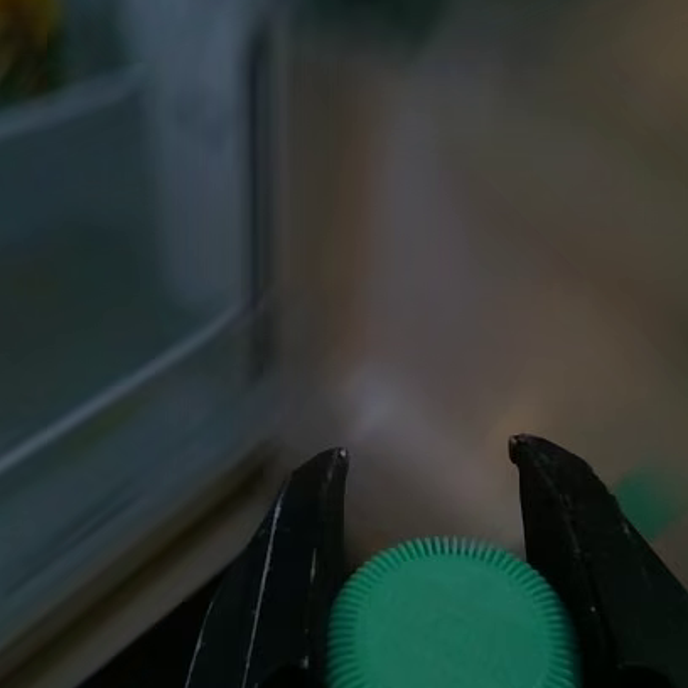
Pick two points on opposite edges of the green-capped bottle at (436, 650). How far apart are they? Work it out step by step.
Real span: about 2.7 cm
Edge pixels: (329, 650), (575, 650)
Span in the image = 575 - 329 = 246 px
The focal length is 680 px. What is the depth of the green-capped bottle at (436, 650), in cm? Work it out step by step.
Depth = focal length * real span / span in the image = 680 * 2.7 / 246 = 7.5 cm
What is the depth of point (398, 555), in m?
0.081
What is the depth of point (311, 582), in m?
0.078
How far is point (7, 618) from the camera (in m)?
0.517
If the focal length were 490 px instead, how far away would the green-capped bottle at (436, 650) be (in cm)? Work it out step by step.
Depth = focal length * real span / span in the image = 490 * 2.7 / 246 = 5.4 cm
